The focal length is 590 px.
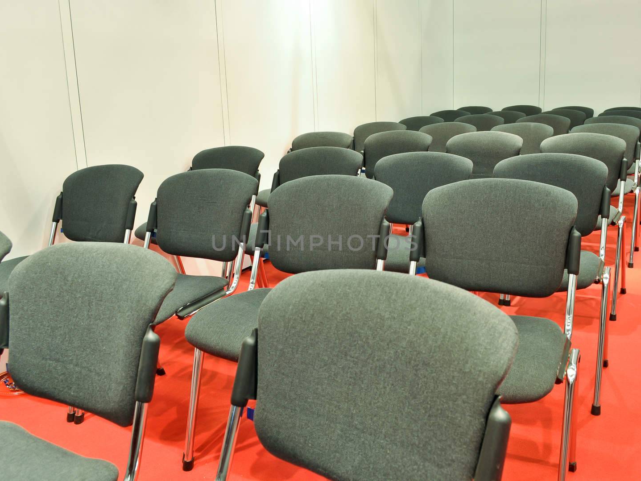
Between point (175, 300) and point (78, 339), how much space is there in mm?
1065

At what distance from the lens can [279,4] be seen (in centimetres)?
537

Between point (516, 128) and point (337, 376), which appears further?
point (516, 128)

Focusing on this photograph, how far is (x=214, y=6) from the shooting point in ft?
15.1

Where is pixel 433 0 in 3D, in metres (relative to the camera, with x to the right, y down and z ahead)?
(1.71, -3.62, 8.98)

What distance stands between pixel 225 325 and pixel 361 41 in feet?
17.7

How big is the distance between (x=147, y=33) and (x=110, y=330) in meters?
3.12

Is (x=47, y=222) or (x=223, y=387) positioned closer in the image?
(x=223, y=387)

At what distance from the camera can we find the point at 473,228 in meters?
2.26

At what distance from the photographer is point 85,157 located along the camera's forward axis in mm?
3685

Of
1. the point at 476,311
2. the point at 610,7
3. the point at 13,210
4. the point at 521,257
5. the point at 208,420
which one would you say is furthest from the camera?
the point at 610,7

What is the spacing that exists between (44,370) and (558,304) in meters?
3.27

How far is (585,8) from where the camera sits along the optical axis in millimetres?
8289

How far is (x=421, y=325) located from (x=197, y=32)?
12.9 feet

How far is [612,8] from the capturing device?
8.11 metres

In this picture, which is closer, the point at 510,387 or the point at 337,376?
the point at 337,376

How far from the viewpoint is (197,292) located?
271cm

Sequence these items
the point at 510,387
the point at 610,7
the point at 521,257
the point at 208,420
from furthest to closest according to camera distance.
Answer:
the point at 610,7, the point at 208,420, the point at 521,257, the point at 510,387

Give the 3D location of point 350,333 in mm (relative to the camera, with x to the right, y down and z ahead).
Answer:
(61, 187, 1202)

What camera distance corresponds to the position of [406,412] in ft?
3.79

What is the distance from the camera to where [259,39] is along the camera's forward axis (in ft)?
16.9

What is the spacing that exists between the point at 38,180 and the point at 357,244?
6.70ft

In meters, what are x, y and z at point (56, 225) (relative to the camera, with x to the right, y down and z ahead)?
(-1.52, -0.08, 3.40)
